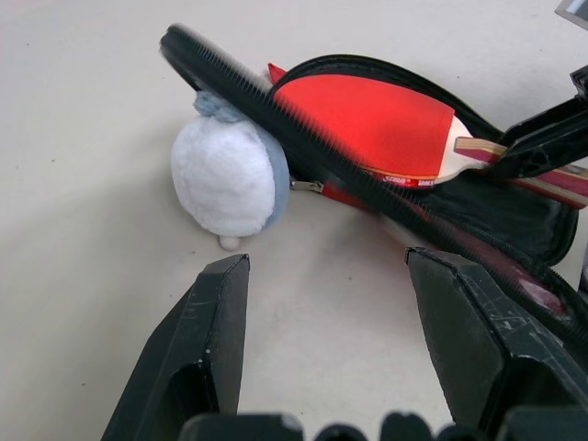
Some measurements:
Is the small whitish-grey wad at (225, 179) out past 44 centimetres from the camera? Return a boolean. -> False
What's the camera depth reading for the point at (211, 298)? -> Approximately 7.3 centimetres
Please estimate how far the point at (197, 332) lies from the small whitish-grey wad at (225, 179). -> Approximately 13.5 centimetres
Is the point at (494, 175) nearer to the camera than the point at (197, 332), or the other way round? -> The point at (197, 332)
